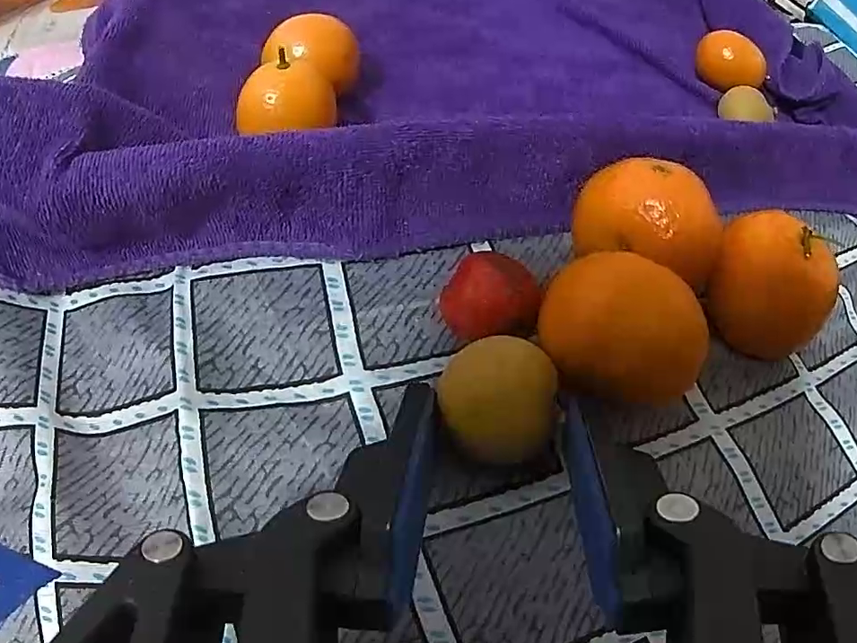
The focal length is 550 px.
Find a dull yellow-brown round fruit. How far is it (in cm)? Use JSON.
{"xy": [500, 384], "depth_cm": 11.0}
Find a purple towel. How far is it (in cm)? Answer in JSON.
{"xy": [525, 56], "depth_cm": 23.3}
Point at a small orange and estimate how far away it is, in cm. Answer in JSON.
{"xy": [644, 206], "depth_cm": 13.7}
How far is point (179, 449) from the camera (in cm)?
10.3
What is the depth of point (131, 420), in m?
0.104
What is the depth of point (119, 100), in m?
0.120
